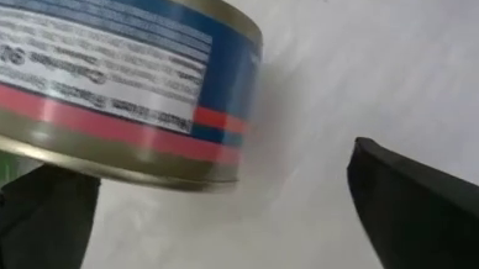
1. Compute the lateral displacement of the tipped tin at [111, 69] from the center of the fingertips. (Unit: centimetres)
Left: 2.5 cm.
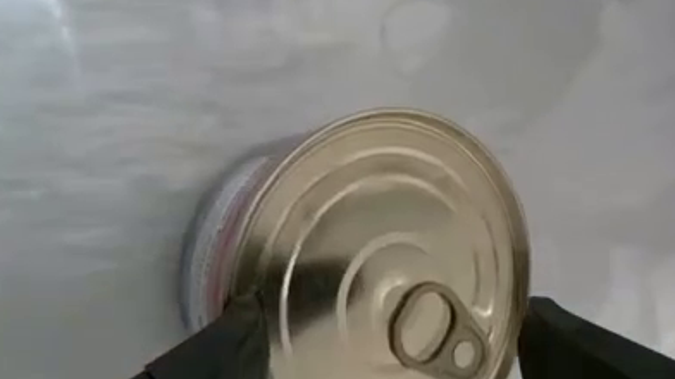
2. Compute the lateral displacement of the gold pull-tab tin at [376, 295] from the center of the fingertips. (Unit: centimetres)
Left: 0.2 cm.
